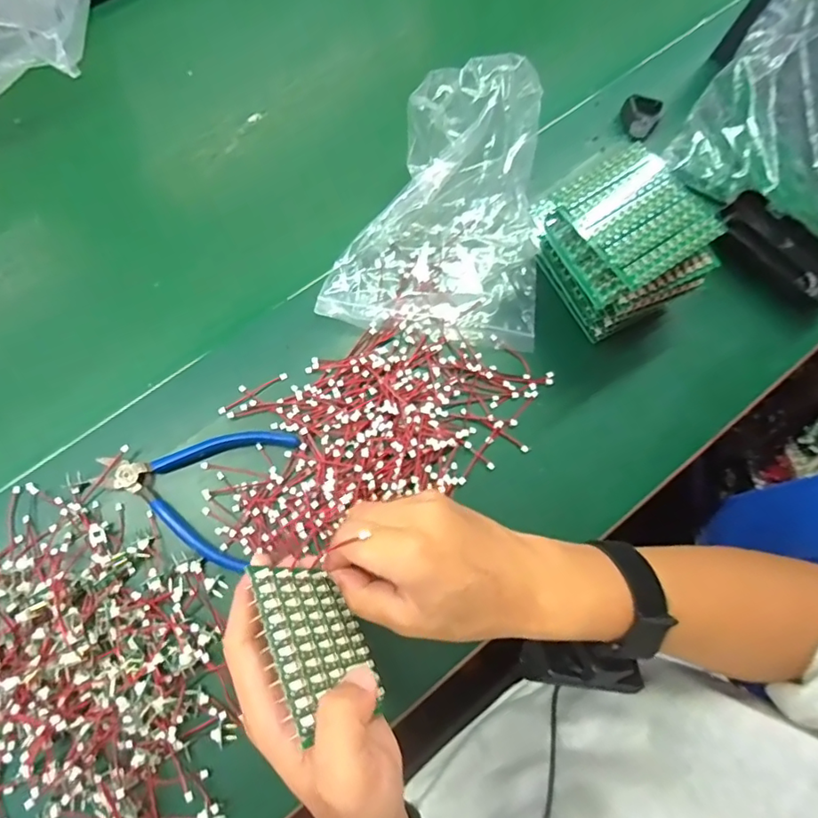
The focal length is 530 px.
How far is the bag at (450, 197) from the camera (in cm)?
41.7
